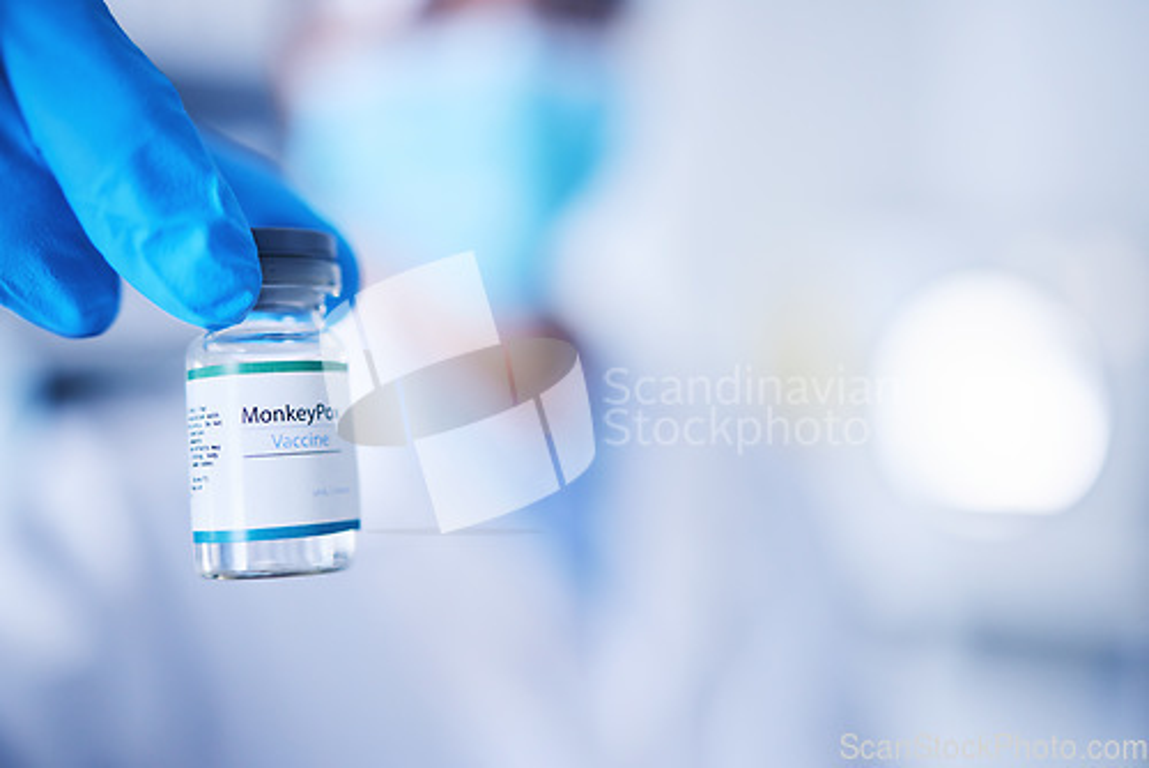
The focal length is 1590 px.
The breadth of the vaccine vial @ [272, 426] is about 2.2 cm.
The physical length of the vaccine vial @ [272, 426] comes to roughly 4.7 cm.
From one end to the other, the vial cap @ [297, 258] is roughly 1.3 cm.
